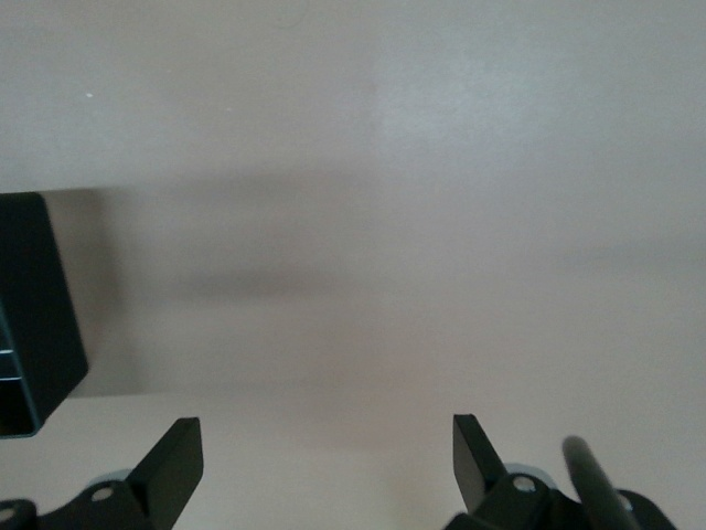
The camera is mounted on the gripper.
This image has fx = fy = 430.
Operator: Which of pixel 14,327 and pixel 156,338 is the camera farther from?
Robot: pixel 156,338
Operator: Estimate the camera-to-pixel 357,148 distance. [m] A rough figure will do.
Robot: approximately 0.44 m
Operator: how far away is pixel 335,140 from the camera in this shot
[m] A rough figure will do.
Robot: approximately 0.44 m
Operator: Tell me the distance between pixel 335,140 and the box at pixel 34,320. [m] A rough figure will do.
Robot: approximately 0.34 m
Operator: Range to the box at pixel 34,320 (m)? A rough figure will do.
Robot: approximately 0.41 m
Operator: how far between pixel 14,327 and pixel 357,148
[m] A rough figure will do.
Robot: approximately 0.36 m
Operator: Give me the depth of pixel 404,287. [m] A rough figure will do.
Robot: approximately 0.48 m
